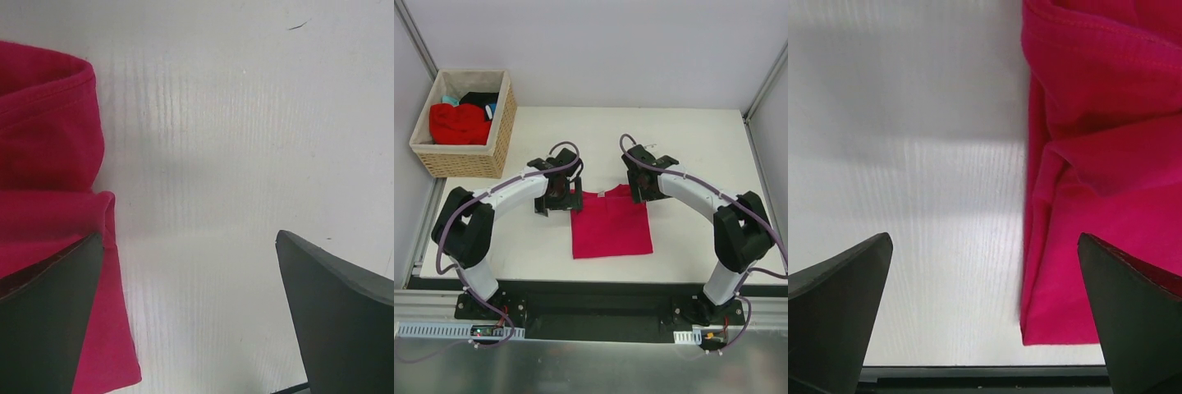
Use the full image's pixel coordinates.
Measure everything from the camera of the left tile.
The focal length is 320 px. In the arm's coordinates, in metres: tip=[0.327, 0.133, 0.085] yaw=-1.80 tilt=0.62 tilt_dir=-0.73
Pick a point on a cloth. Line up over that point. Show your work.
Cloth: pixel (10, 164)
Going straight down, the gripper lands at: (158, 188)
Gap right in the image ≈ -0.080 m
Gap up in the image ≈ 0.027 m
Image right, in the arm's axes = (cos(yaw), sin(yaw)) = (cos(-1.80), sin(-1.80)) = (-0.227, -0.974)
Image up, in the arm's axes = (-sin(yaw), cos(yaw)) = (0.974, -0.227)
Move = gap right × image right + gap up × image up = -0.080 × (-0.227, -0.974) + 0.027 × (0.974, -0.227) = (0.044, 0.072) m
Target = tip + move = (0.327, 0.133) + (0.044, 0.072) = (0.371, 0.205) m
Distance to move = √(0.044² + 0.072²) = 0.084 m
Lined up already (within 0.02 m)? 0.084 ≥ 0.02, so no
